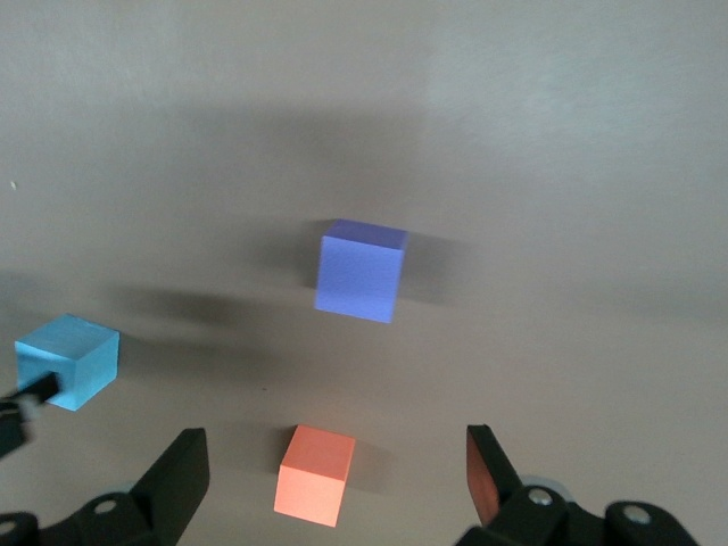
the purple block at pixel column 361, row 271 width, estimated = 61 mm
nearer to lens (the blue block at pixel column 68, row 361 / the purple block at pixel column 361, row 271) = the purple block
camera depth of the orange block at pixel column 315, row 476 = 405 mm
